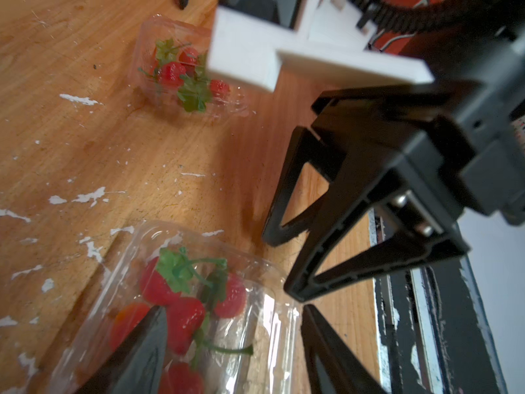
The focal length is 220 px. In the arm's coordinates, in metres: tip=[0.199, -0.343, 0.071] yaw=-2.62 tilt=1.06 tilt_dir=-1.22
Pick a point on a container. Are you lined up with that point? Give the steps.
Container: at (256, 306)
Where the gripper would land, going straight down: (209, 323)
Offset right in the image ≈ 0.033 m
Offset up in the image ≈ 0.010 m
Image right, in the arm's axes = (cos(yaw), sin(yaw)) = (cos(-2.62), sin(-2.62)) = (-0.867, -0.498)
Image up, in the arm's axes = (-sin(yaw), cos(yaw)) = (0.498, -0.867)
Move = offset right × image right + offset up × image up = 0.033 × (-0.867, -0.498) + 0.010 × (0.498, -0.867) = (-0.024, -0.025) m
Goal = tip + move = (0.199, -0.343) + (-0.024, -0.025) = (0.175, -0.368) m
Length of the move = √((-0.024)² + (-0.025)²) = 0.035 m
Lined up (within 0.02 m)? 0.035 ≥ 0.02, so no
